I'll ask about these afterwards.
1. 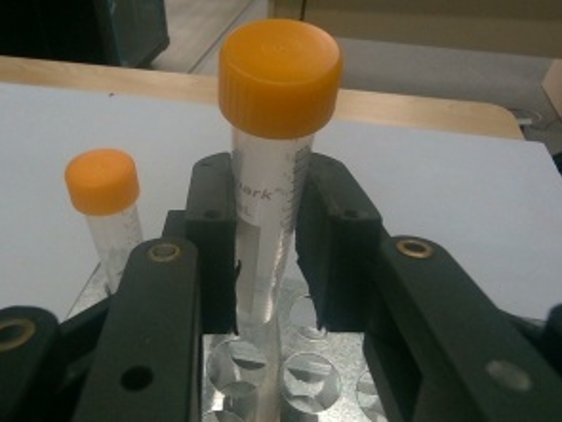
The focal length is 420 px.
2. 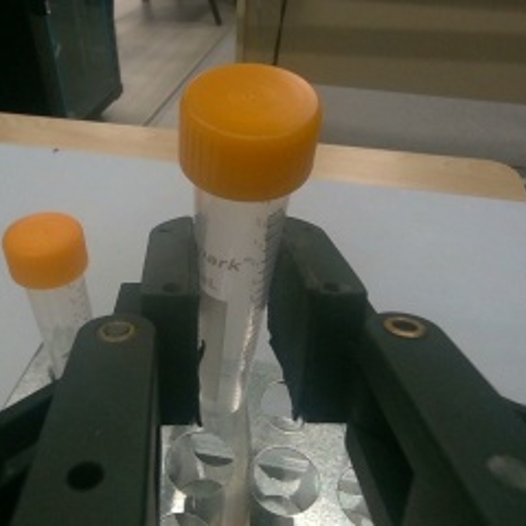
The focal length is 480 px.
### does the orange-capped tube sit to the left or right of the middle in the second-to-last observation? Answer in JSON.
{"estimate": "left"}

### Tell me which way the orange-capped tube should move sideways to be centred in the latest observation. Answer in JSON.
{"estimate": "right"}

